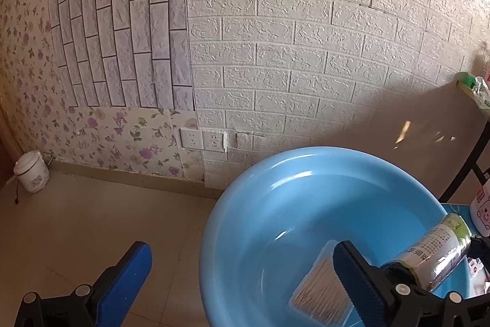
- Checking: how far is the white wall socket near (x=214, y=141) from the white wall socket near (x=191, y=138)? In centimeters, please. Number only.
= 9.1
